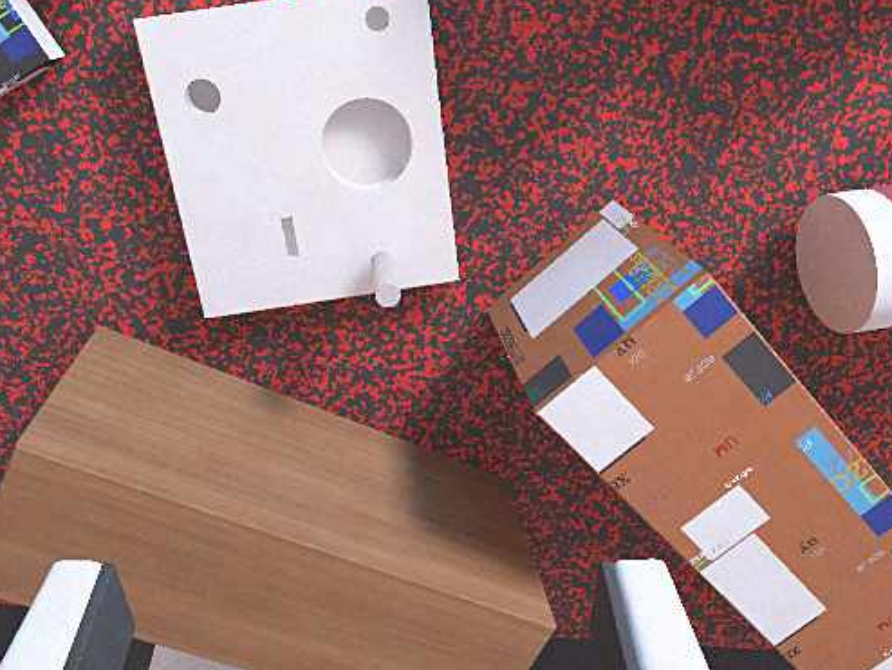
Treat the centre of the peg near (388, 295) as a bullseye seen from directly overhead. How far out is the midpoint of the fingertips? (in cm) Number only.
1.6
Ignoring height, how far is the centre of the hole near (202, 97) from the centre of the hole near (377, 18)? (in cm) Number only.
7.1
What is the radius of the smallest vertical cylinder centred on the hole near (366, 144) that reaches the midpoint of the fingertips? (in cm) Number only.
4.3
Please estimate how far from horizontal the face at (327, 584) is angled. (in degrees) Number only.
0
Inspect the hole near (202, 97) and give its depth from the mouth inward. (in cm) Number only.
1.0
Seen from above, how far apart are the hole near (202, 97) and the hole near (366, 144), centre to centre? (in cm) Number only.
6.4
